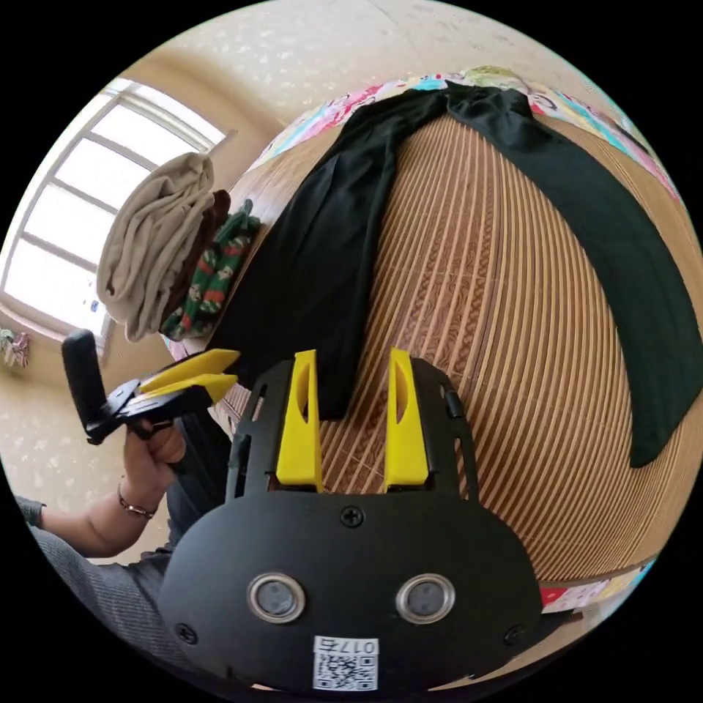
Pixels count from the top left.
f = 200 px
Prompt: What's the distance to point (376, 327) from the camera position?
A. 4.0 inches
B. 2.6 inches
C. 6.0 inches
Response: C

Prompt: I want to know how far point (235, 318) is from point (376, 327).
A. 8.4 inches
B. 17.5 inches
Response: A

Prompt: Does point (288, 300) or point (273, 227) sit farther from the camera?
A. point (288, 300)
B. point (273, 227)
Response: B

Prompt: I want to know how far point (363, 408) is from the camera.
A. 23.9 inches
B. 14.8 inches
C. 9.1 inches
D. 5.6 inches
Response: D

